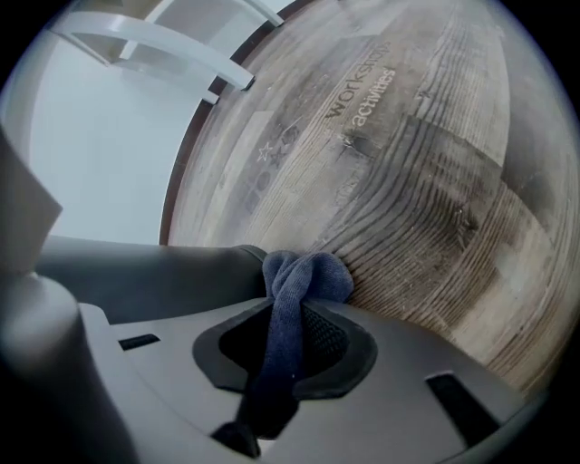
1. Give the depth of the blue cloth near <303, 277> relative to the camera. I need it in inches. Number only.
3.9
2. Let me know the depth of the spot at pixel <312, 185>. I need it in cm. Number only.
14.1
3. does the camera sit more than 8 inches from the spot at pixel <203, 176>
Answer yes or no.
Yes.
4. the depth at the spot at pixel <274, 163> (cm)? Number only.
18.4
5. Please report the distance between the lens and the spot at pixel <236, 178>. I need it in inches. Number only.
9.9
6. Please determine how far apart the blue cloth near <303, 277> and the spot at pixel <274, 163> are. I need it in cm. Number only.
15.9
